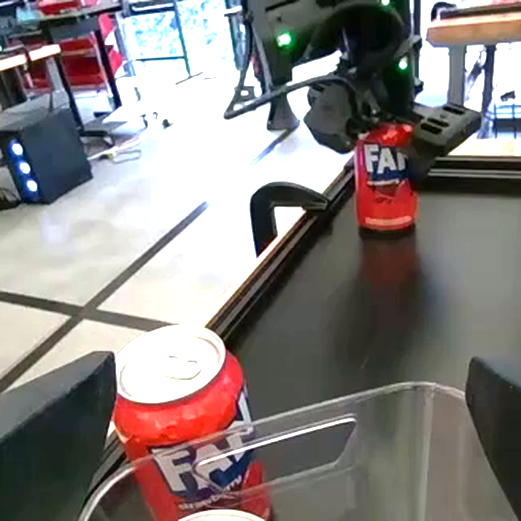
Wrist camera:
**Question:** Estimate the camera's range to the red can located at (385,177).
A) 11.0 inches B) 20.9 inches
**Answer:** B

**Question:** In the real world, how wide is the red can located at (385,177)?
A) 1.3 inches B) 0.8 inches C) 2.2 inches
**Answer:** C

